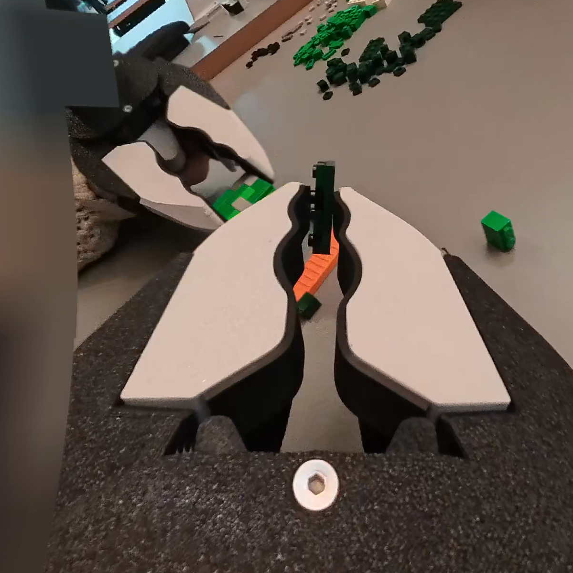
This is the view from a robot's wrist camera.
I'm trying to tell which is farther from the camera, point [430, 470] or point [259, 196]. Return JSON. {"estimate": "point [259, 196]"}
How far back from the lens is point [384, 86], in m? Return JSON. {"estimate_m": 0.289}
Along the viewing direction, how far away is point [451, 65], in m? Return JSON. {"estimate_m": 0.256}
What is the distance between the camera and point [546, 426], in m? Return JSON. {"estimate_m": 0.061}
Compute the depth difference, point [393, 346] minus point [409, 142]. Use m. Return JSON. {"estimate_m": -0.164}
